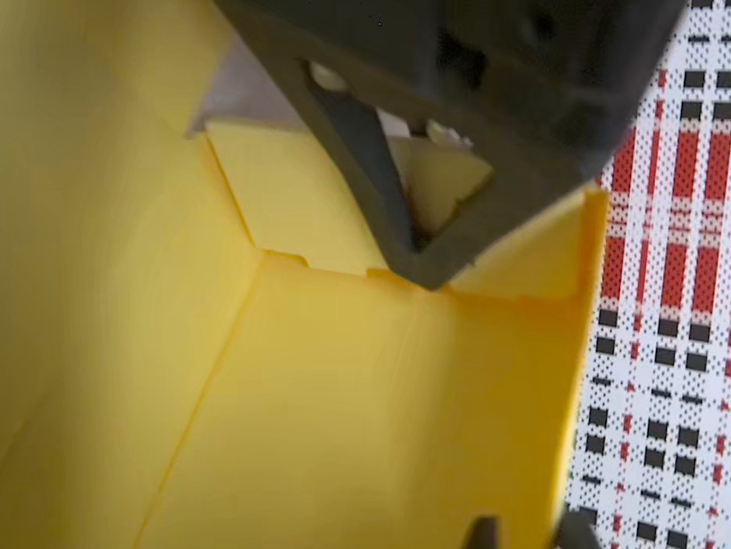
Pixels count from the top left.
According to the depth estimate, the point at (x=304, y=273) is 16.5 cm from the camera.
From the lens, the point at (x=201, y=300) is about 15.6 cm away.
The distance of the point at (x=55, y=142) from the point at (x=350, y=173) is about 5.1 cm.
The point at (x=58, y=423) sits 13.0 cm from the camera.
